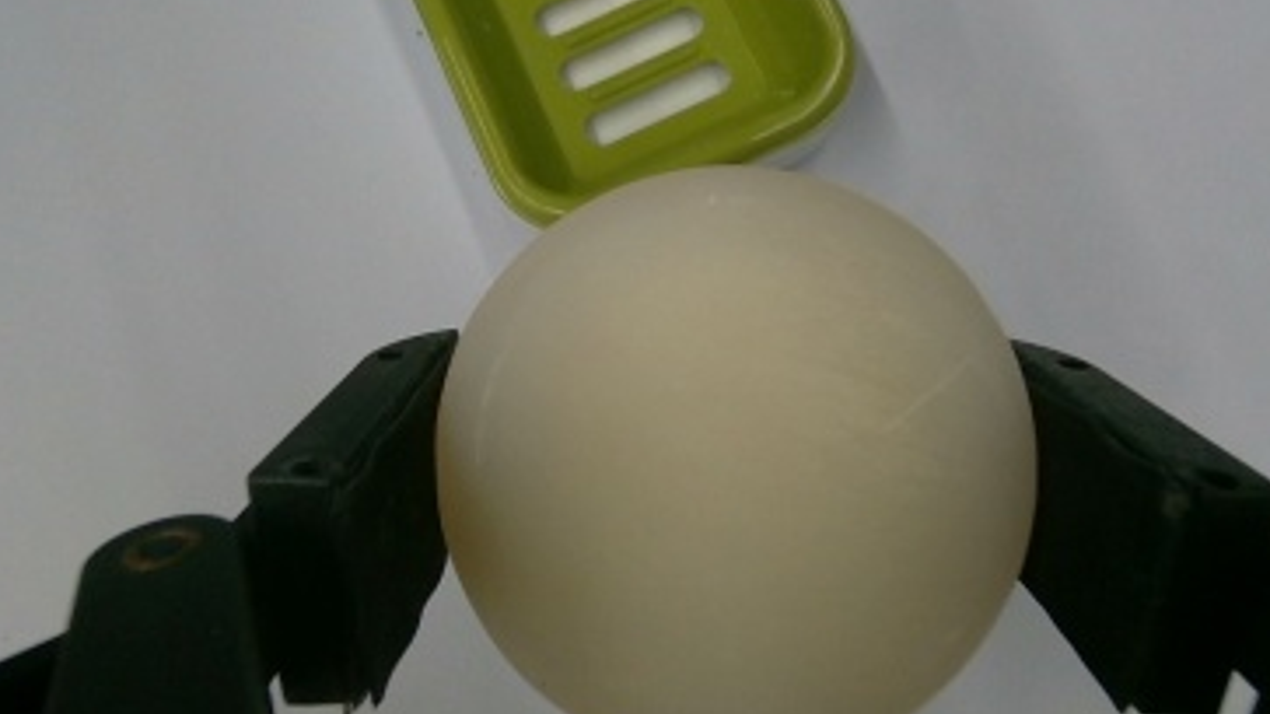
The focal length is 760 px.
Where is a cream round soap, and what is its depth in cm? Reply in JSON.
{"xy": [739, 435], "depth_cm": 7.3}
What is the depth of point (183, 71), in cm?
23.0
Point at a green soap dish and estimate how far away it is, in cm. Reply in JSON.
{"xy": [635, 19], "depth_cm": 21.3}
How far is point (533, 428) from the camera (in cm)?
7.6
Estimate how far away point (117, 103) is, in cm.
23.0
